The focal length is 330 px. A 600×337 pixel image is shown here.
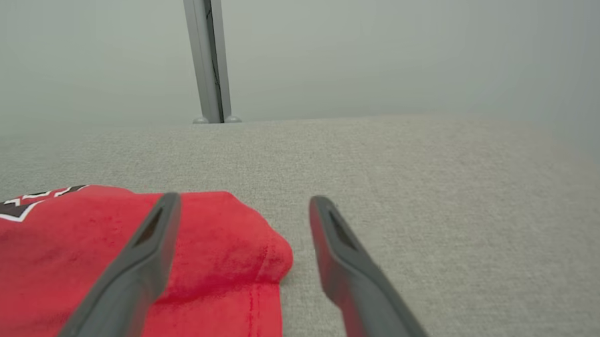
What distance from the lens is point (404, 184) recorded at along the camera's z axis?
28.4cm

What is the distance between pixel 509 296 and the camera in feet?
0.645

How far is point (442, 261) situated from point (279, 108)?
519 millimetres

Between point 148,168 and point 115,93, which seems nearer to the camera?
point 148,168

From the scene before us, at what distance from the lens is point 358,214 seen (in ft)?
0.811

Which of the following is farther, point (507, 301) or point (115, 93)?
point (115, 93)

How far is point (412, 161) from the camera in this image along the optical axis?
0.317m

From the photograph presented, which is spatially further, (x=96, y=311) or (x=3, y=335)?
(x=3, y=335)

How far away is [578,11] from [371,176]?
1.952 feet

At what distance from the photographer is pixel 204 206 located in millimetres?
178

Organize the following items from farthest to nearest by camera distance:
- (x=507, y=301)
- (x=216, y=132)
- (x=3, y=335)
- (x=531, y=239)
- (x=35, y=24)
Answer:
(x=35, y=24) → (x=216, y=132) → (x=531, y=239) → (x=507, y=301) → (x=3, y=335)

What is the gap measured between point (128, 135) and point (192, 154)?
11.0 cm

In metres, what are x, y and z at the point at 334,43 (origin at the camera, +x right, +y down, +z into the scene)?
(0.059, -0.226, 0.622)

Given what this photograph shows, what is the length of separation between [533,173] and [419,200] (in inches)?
4.62

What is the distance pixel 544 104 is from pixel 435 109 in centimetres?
21.1

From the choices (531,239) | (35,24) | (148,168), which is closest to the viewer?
(531,239)

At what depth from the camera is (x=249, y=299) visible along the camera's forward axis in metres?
0.170

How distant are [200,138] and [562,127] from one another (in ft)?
2.465

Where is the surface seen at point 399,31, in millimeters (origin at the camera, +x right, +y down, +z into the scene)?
(172, -242, 618)

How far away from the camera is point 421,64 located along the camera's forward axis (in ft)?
2.147

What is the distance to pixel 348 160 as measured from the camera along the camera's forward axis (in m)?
0.316

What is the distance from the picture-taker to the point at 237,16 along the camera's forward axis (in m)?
0.584

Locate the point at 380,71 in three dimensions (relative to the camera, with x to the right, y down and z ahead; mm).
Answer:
(149, -182, 656)
